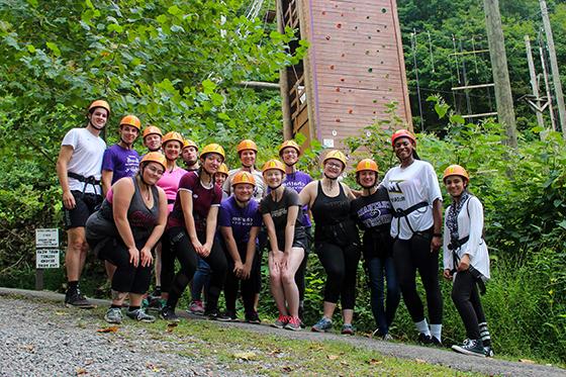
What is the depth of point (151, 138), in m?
6.418
